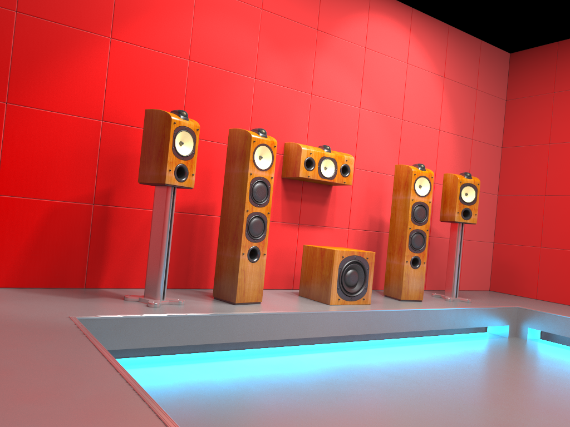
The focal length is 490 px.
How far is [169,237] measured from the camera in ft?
8.78

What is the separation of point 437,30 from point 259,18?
191cm

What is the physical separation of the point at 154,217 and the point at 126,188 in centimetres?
45

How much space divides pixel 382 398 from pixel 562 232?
324 centimetres

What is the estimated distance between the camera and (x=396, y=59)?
14.0 ft

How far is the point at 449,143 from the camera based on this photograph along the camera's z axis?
4.69 metres

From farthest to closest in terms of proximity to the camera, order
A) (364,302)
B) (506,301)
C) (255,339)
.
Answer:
1. (506,301)
2. (364,302)
3. (255,339)

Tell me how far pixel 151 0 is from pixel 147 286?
1767 mm

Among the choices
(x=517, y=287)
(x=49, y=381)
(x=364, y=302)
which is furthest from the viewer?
(x=517, y=287)

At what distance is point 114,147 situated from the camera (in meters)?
2.98

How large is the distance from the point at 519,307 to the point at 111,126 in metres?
3.39

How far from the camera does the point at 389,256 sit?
385 cm

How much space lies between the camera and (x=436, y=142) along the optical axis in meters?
4.59

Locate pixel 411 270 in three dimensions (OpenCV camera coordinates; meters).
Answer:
(0.95, 0.43, 3.71)

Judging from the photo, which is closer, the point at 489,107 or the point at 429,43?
the point at 429,43

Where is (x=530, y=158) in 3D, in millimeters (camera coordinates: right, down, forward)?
(2433, -544, 4898)

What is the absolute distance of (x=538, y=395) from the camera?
2501mm

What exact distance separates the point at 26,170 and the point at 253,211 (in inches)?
50.2

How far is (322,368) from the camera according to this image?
262 centimetres

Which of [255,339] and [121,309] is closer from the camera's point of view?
[121,309]

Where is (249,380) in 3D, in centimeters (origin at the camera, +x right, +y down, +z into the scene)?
(-17, 78, 230)

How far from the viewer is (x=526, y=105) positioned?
4979mm

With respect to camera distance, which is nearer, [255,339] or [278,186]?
[255,339]
